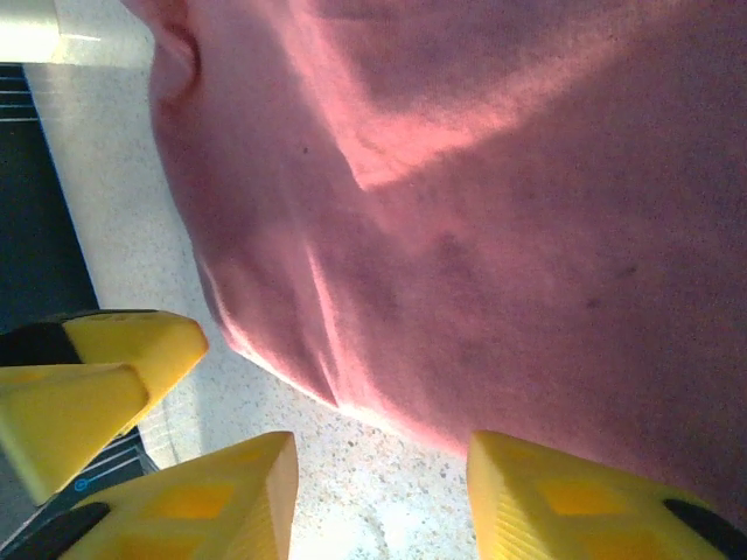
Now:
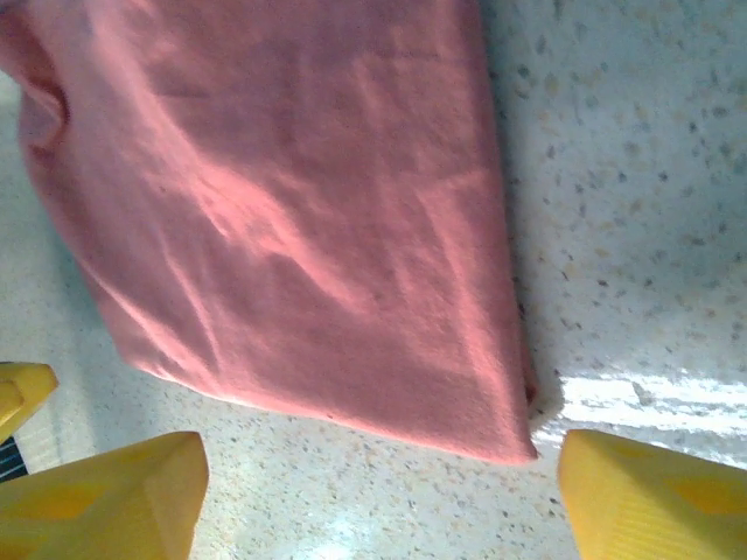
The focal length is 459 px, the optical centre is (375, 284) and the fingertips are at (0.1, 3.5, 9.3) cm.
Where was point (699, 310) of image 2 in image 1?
out of view
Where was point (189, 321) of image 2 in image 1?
[309, 308]
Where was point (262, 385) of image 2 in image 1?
[384, 405]
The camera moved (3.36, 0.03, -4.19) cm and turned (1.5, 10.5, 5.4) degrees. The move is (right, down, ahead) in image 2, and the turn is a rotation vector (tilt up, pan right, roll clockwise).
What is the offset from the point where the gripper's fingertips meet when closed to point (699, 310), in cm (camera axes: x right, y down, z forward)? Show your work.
Same point in image 1: out of view, so can't triangulate
Depth ≈ 11.0 cm
Right of the camera = (x - centre x) · depth / focal length = (699 - 375) · 11.0 / 459 = 7.8 cm
Down from the camera = (y - centre y) · depth / focal length = (310 - 284) · 11.0 / 459 = 0.6 cm
From the fingertips = (right, down, depth) - fingertips = (7.8, 0.6, 11.0) - (0.1, 3.5, 9.3) = (7.7, -2.9, 1.7) cm
Between the fingers? no
